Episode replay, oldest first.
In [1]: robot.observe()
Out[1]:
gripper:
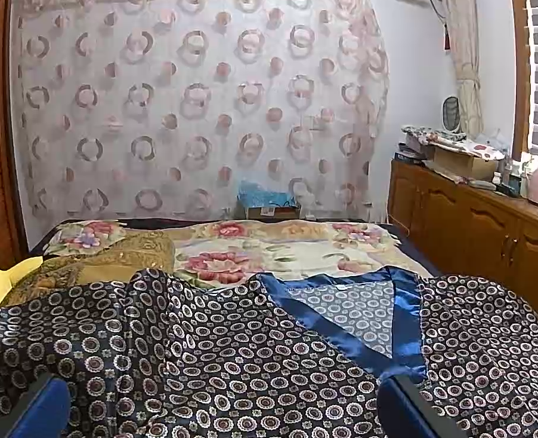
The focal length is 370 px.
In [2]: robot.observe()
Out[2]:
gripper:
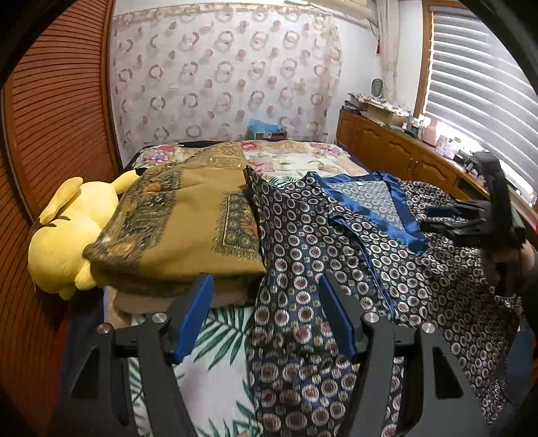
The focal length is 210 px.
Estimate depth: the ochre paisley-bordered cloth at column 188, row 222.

around 0.2m

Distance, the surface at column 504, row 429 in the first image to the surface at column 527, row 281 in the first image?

around 1.3m

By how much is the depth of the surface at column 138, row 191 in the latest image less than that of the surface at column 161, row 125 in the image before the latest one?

1.7m

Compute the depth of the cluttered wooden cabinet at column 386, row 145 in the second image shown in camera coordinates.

around 1.4m

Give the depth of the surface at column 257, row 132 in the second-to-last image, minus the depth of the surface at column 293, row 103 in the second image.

0.3m

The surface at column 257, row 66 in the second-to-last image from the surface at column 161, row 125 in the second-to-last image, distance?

around 0.6m

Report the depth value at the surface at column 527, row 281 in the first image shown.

around 1.2m

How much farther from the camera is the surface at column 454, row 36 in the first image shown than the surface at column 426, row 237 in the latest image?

1.6m

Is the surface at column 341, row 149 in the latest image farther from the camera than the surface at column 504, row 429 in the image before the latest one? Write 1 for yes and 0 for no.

1

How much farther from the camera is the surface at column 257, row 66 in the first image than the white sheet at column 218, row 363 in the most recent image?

1.9m

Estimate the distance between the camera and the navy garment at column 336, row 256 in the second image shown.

around 0.2m

